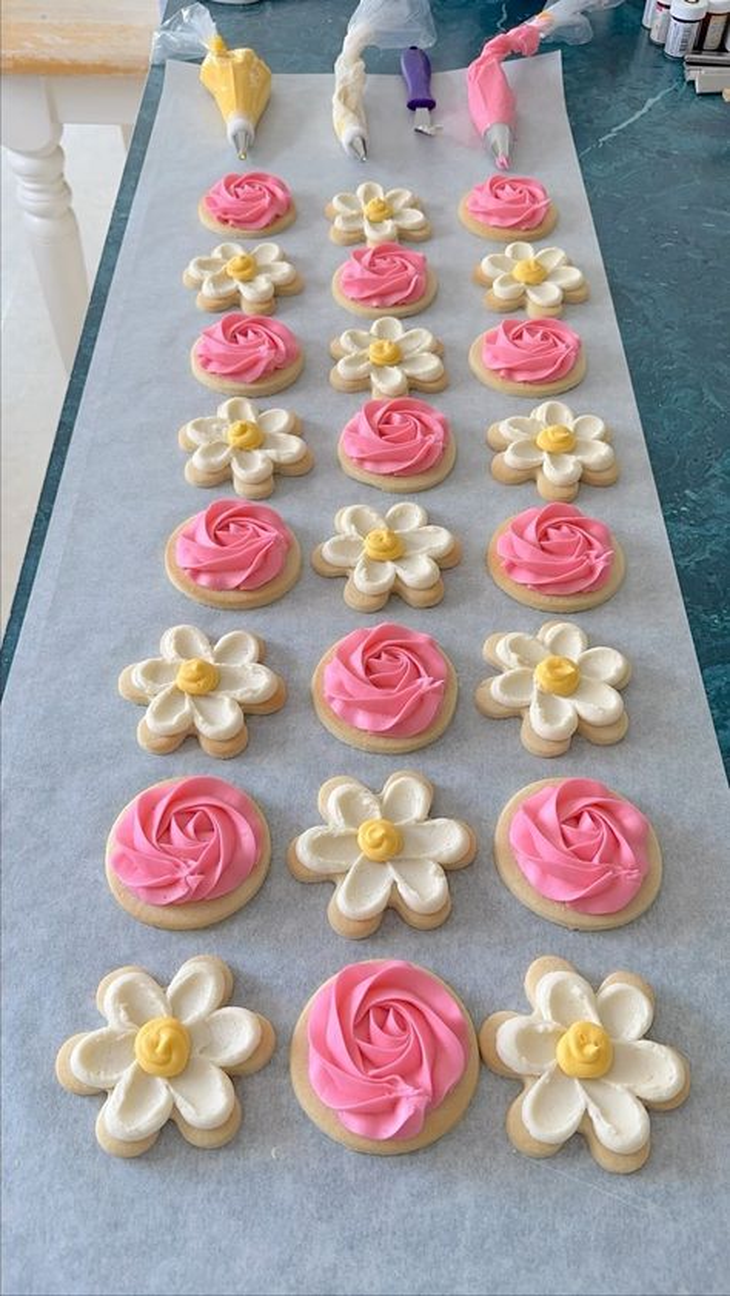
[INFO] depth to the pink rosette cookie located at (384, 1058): 594 millimetres
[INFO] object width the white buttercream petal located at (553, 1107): 22 millimetres
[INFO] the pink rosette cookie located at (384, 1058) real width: 72 millimetres
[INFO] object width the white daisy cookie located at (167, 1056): 77 millimetres
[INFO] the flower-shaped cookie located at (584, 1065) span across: 83 millimetres
